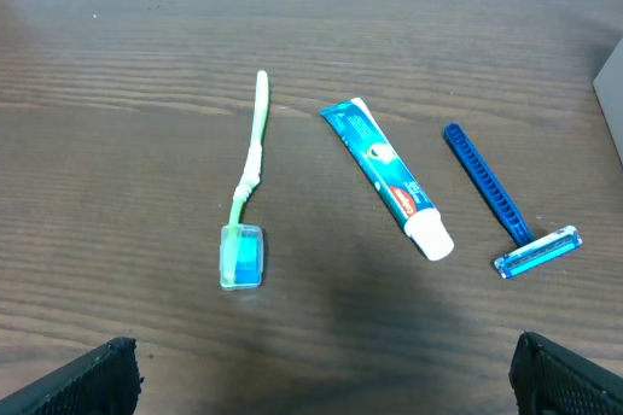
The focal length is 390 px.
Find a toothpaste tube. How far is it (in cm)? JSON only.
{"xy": [350, 118], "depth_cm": 26.9}
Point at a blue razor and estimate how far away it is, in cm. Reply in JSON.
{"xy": [540, 251], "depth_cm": 21.4}
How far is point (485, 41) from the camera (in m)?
0.35
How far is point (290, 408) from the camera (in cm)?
18.3
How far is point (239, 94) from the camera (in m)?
0.31
